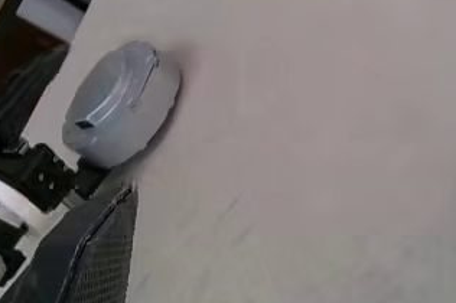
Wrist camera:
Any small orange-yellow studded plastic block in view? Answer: No
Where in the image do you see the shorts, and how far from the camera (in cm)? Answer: Shorts not visible
